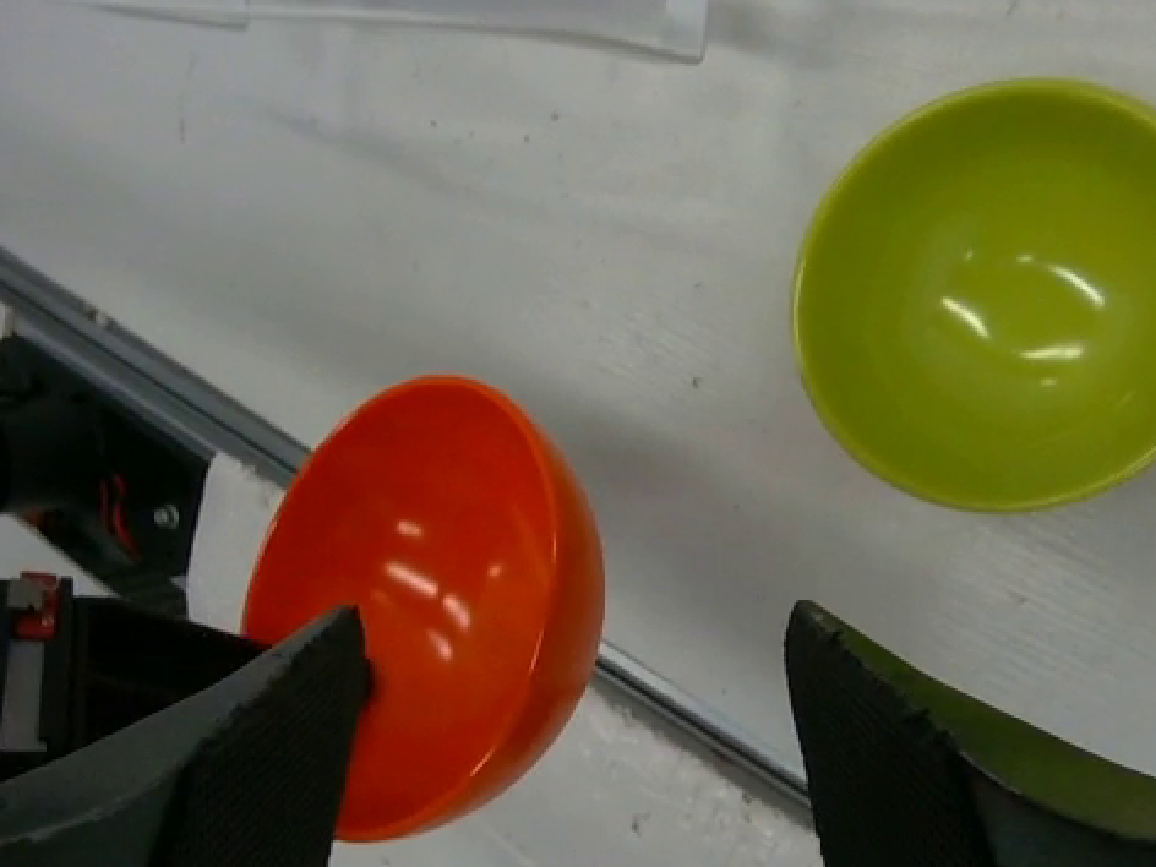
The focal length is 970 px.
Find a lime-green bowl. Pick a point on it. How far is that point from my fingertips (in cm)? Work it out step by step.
Where the fingertips would meet: pixel (576, 594), depth ~ 14.9 cm
Lime-green bowl: pixel (1020, 292), depth ~ 28.2 cm
Forward = object depth - fingertip depth = 28.2 - 14.9 = 13.3 cm
Right of the fingertips ~ 12.9 cm
Down from the fingertips ~ -7.2 cm
Total distance = sqrt(forward**2 + right**2 + down**2) = sqrt(13.3**2 + 12.9**2 + (-7.2)**2) = 19.9 cm
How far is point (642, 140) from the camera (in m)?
0.36
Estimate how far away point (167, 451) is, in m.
0.51
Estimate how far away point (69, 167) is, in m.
0.55
